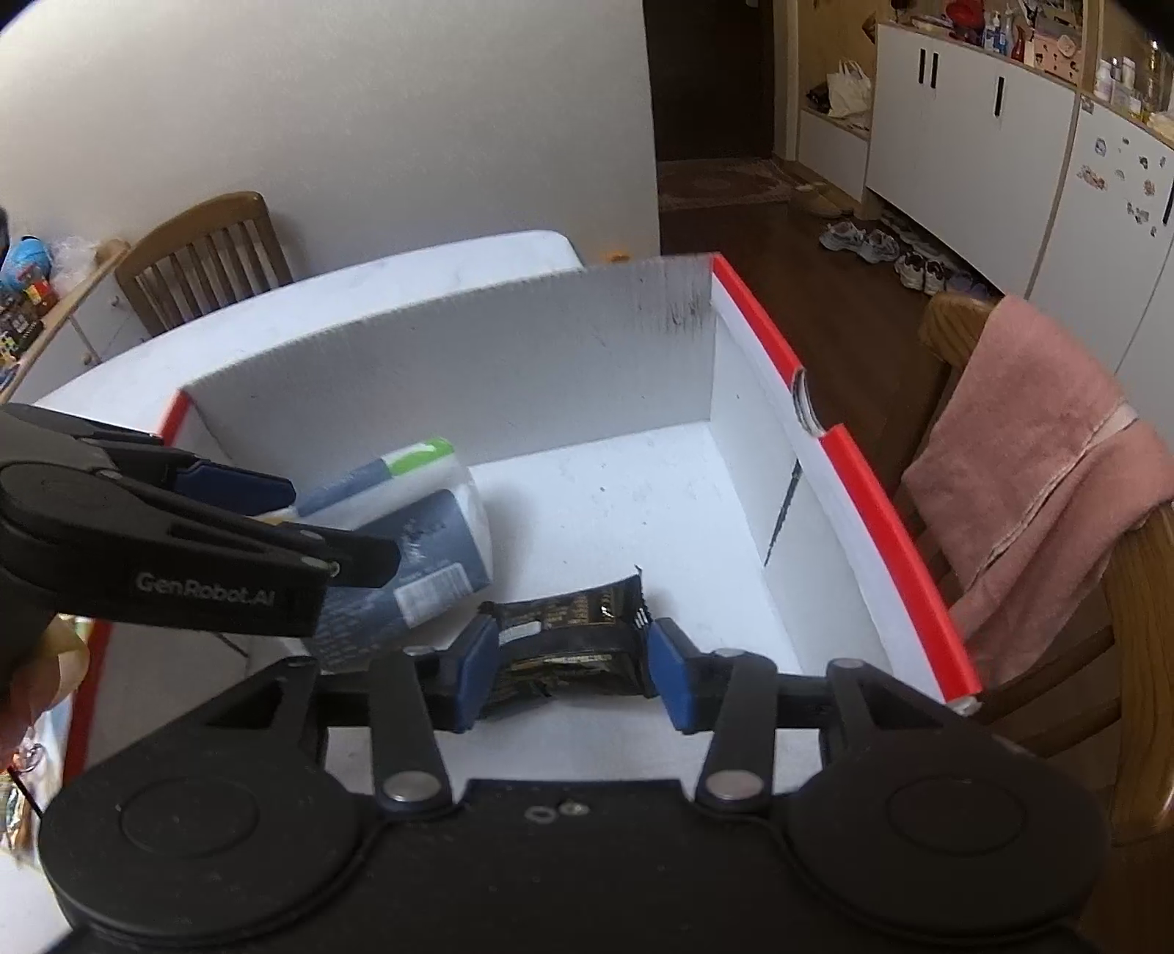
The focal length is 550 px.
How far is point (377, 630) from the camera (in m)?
0.223
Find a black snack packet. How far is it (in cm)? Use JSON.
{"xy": [569, 643], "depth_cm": 20.3}
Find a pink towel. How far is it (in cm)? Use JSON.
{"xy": [1037, 465], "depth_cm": 28.2}
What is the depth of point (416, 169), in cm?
97.8
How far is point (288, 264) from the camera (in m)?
1.064
